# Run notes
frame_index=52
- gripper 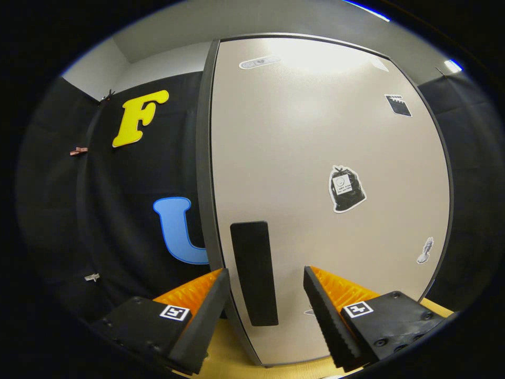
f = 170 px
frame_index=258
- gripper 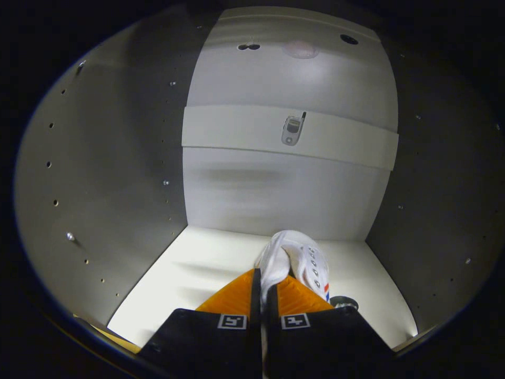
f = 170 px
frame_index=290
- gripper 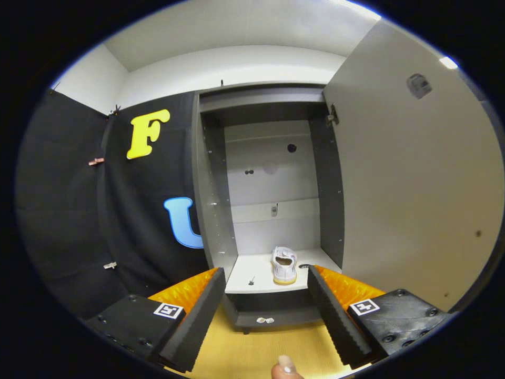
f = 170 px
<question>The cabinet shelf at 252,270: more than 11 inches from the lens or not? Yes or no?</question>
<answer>Yes</answer>
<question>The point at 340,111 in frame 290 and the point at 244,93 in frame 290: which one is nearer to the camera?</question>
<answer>The point at 340,111 in frame 290</answer>
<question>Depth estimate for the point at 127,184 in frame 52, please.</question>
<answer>22.0 inches</answer>
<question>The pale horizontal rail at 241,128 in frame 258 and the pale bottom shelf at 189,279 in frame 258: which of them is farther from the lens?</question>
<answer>The pale horizontal rail</answer>
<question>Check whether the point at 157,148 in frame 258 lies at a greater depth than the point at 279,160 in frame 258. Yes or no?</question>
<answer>No</answer>
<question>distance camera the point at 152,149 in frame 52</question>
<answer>23.1 inches</answer>
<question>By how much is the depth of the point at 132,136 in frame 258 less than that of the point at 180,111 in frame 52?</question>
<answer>18.5 inches</answer>
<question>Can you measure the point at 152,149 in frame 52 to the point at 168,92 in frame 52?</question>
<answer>13.3 inches</answer>
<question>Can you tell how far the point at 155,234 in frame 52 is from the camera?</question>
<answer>22.0 inches</answer>
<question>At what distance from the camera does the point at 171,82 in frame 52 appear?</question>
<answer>24.3 inches</answer>
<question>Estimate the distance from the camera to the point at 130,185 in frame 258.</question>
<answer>6.1 inches</answer>
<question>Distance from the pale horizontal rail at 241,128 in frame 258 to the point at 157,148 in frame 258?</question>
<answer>4.7 inches</answer>
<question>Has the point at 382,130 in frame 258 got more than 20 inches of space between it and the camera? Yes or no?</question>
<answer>No</answer>
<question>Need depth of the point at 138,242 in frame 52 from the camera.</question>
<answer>21.2 inches</answer>
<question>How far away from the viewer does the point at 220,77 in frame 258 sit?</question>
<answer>8.2 inches</answer>
